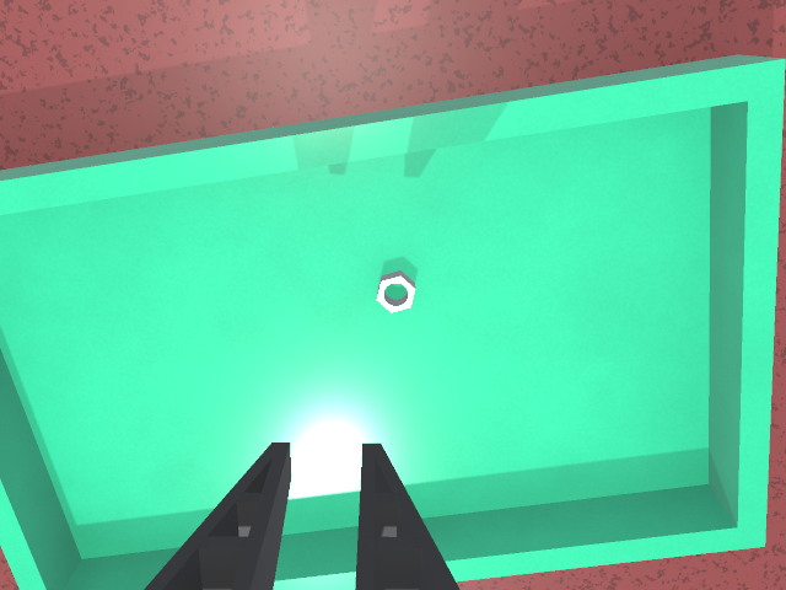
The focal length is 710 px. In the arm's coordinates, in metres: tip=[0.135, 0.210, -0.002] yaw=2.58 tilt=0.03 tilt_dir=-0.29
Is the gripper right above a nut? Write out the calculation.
Nut: pixel (393, 302)
Going straight down, the gripper lands at: (347, 334)
Error right in the picture ≈ 0.013 m
Error up in the picture ≈ 0.012 m
Picture right, in the arm's axes = (cos(yaw), sin(yaw)) = (cos(2.58), sin(2.58)) = (-0.846, 0.533)
Picture up, in the arm's axes = (-sin(yaw), cos(yaw)) = (-0.533, -0.846)
Move = error right × picture right + error up × picture up = 0.013 × (-0.846, 0.533) + 0.012 × (-0.533, -0.846) = (-0.017, -0.003) m
Target = tip + move = (0.135, 0.210) + (-0.017, -0.003) = (0.118, 0.207) m
Length of the move = √((-0.017)² + (-0.003)²) = 0.017 m
Lined up (within 0.02 m)? 0.017 < 0.02, so yes
